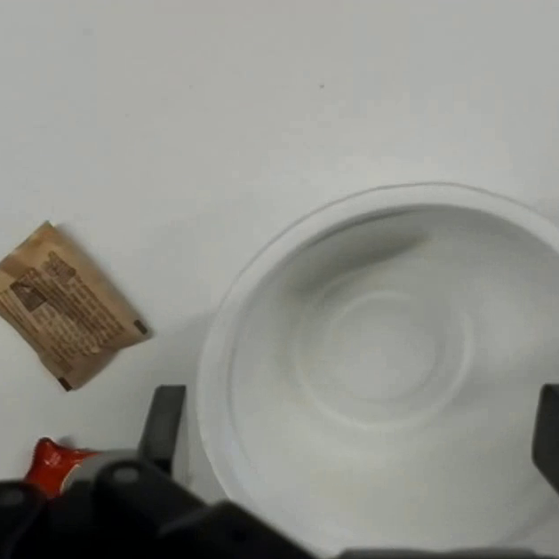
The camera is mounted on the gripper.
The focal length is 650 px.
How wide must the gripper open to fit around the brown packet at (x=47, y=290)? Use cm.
6.1 cm.

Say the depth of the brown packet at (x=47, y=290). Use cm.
27.3 cm.

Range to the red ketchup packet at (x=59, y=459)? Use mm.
299 mm.

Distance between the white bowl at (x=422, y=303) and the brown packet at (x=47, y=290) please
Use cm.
16.0 cm.

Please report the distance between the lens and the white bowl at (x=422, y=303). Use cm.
28.2 cm.

